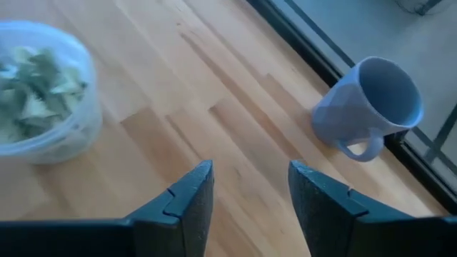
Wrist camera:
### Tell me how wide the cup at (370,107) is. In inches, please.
3

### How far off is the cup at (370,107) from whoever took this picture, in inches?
9

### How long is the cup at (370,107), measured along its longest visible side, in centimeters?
11

